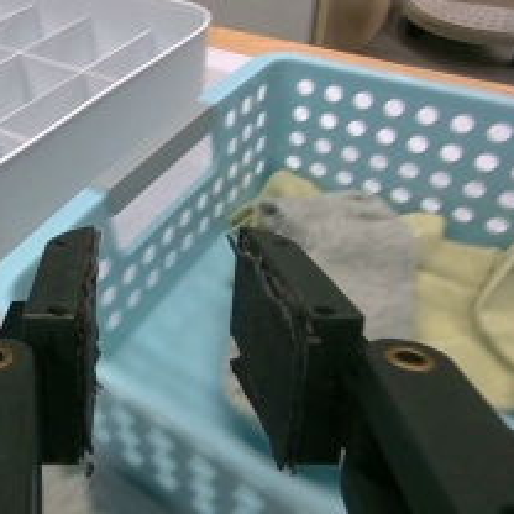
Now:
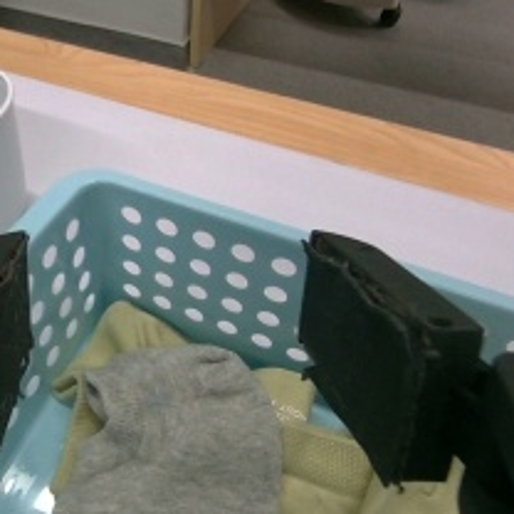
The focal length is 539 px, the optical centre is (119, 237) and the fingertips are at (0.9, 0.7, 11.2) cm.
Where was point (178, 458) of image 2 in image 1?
[336, 246]
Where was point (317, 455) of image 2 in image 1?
[447, 257]
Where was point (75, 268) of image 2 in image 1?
[257, 128]
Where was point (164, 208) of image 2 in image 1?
[335, 76]
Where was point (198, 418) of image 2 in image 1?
[351, 225]
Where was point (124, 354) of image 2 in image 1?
[289, 195]
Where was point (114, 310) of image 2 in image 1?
[278, 175]
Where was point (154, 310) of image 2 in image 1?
[310, 176]
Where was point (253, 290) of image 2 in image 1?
[398, 143]
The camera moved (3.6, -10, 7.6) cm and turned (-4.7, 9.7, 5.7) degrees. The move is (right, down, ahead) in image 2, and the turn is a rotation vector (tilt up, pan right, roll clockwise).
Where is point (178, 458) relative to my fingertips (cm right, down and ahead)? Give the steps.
Same point in image 1: (336, 246)
Lens distortion: small
Without the rotation = (336, 246) rotated by (4.7, -9.7, -5.7) degrees = (234, 186)
Disparity in y = 186 − 458 = -272 px
Pixels from centre = 186 − 237 = -51 px
Depth = (focal length × move down − pixels from centre × move ahead) / disparity = (539 × (-10) − (-51) × 7.6) / (-272) = (-5390 − (-387.6)) / (-272) = -5002.4 / (-272) = 18.4 cm
Right of the camera = (x − centre x) × depth / focal length = (178 − 119) × 18.4 / 539 = 2.0 cm
Down from the camera = (y − centre y) × depth / focal length = (458 − 237) × 18.4 / 539 = 7.5 cm
From the fingertips = (right, down, depth) − fingertips = (2.0, 7.5, 18.4) − (0.9, 0.7, 11.2) = (1.1, 6.8, 7.2) cm
Would the fingertips close on that exact spot? no
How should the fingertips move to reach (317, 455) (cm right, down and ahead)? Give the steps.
Same point in image 1: (447, 257)
Lens distortion: small
Without the rotation = (447, 257) rotated by (4.7, -9.7, -5.7) degrees = (332, 187)
Disparity in y = 187 − 455 = -268 px
Pixels from centre = 187 − 237 = -50 px
Depth = (focal length × move down − pixels from centre × move ahead) / disparity = (539 × (-10) − (-50) × 7.6) / (-268) = (-5390 − (-380)) / (-268) = -5010 / (-268) = 18.7 cm
Right of the camera = (x − centre x) × depth / focal length = (317 − 119) × 18.7 / 539 = 6.9 cm
Down from the camera = (y − centre y) × depth / focal length = (455 − 237) × 18.7 / 539 = 7.6 cm
From the fingertips = (right, down, depth) − fingertips = (6.9, 7.6, 18.7) − (0.9, 0.7, 11.2) = (6.0, 6.9, 7.5) cm
Would the fingertips close on that exact spot? no
